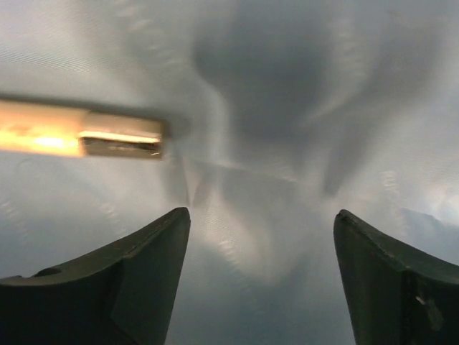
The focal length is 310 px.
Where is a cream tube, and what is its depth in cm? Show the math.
Position in the image: (12, 126)
Opposite edges: (60, 155), (65, 107)
Size in the image = √((65 − 60)² + (155 − 107)²) = 48 px
True size ≈ 1.8 cm
Depth = focal length × true size ÷ size in the image = 310 × 1.8 ÷ 48 = 11.6 cm
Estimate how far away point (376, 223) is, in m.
0.16
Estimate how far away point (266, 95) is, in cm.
10.7
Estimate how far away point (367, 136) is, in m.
0.12
